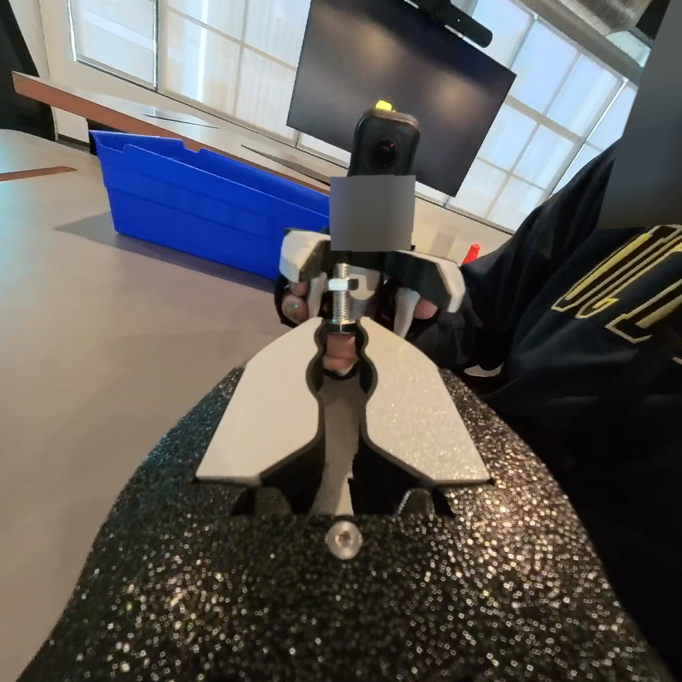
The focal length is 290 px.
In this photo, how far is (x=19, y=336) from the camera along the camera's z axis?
18.7cm

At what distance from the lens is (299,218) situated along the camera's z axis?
13.56 inches

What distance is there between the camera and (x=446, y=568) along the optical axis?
0.153 ft

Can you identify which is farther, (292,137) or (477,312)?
(292,137)

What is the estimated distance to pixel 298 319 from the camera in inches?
6.67

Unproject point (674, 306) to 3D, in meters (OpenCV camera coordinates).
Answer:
(0.206, -0.022, 0.177)

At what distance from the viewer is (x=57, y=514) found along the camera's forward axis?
122 mm

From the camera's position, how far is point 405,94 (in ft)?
7.549

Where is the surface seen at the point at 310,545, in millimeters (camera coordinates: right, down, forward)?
(-5, 35, 49)

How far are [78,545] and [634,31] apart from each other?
4888 millimetres

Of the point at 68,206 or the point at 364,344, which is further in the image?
the point at 68,206

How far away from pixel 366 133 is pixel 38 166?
56.7 centimetres

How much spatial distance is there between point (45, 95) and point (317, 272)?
2.696 ft

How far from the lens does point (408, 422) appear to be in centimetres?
7.7

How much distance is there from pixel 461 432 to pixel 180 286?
12.36 inches

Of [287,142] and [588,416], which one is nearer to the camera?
[588,416]

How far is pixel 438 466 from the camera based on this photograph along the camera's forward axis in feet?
0.216
